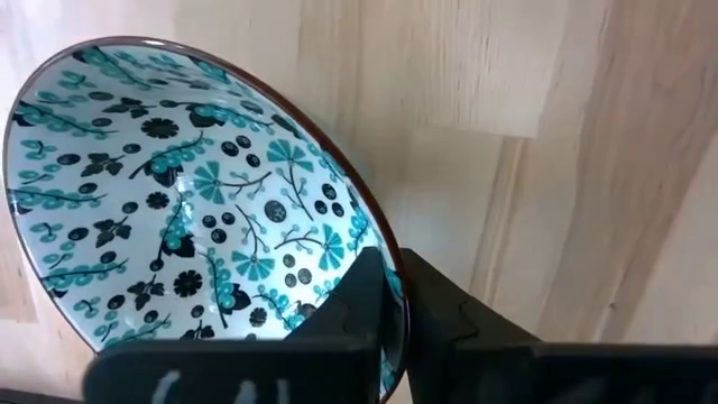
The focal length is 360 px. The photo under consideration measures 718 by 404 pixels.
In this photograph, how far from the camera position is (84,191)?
0.127m

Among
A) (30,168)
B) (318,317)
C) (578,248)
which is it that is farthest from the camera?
(578,248)

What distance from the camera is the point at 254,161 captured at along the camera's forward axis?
0.444 ft

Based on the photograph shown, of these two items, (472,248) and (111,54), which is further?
(472,248)

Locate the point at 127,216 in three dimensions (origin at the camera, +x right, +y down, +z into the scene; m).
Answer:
(-0.089, 0.004, 0.137)

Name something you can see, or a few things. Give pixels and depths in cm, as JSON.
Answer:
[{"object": "patterned mini bowl", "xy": [185, 195], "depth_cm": 14.4}]

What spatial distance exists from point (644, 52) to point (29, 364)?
0.296 m

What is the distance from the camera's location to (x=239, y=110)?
12.2 cm

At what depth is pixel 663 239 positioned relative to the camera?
0.426 feet

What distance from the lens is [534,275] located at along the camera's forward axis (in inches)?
5.51

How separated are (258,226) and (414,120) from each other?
7.4 cm

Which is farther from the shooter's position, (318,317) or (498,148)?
(498,148)

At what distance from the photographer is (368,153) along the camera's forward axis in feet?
0.425

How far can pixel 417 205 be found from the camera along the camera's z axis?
0.135 m

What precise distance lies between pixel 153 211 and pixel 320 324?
0.110 m

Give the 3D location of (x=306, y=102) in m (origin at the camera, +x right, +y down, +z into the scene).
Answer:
(-0.019, -0.035, 0.125)

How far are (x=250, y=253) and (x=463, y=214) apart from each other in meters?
0.087

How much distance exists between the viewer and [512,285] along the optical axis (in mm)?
142
